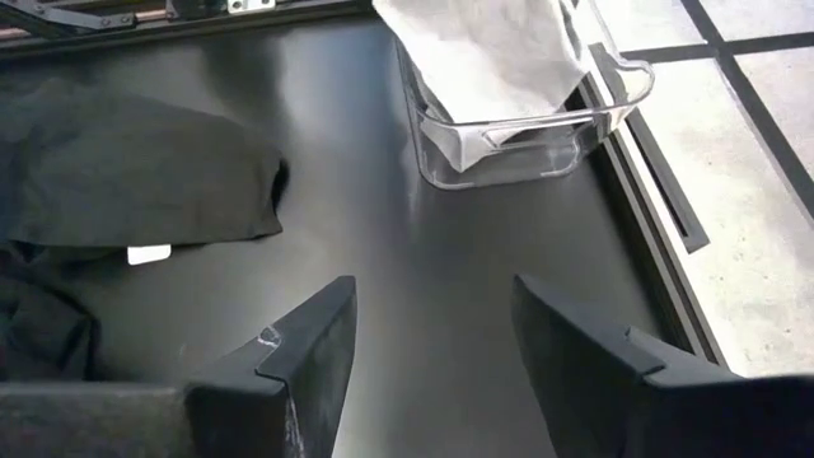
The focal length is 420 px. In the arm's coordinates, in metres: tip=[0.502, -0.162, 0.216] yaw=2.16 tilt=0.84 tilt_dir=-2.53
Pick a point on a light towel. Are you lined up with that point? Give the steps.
Light towel: at (483, 52)
Going straight down, the gripper lands at: (429, 388)
Offset right in the image ~ 0.051 m
Offset up in the image ~ 0.252 m
Image right, in the arm's axes = (cos(yaw), sin(yaw)) = (cos(2.16), sin(2.16)) = (-0.556, 0.831)
Image up, in the arm's axes = (-sin(yaw), cos(yaw)) = (-0.831, -0.556)
Move = offset right * image right + offset up * image up = 0.051 * (-0.556, 0.831) + 0.252 * (-0.831, -0.556) = (-0.238, -0.098) m
Target = tip + move = (0.502, -0.162) + (-0.238, -0.098) = (0.264, -0.260) m
Distance to move = sqrt((-0.238)**2 + (-0.098)**2) = 0.257 m
Lined up (within 0.02 m)? 0.257 >= 0.02, so no
